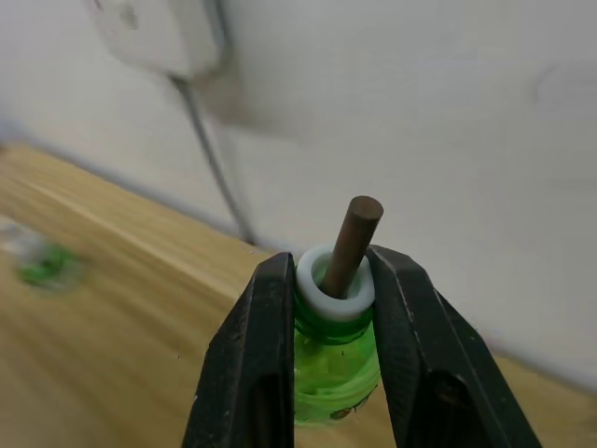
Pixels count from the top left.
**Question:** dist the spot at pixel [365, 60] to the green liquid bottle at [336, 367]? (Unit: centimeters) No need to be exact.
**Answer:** around 15 centimetres

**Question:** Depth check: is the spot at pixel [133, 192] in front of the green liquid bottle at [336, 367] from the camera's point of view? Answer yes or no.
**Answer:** no

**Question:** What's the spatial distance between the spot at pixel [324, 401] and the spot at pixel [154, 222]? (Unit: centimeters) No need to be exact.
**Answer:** around 35 centimetres

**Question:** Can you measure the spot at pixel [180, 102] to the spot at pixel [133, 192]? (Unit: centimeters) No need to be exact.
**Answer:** around 23 centimetres

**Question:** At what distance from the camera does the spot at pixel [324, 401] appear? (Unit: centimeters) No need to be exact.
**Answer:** around 9 centimetres

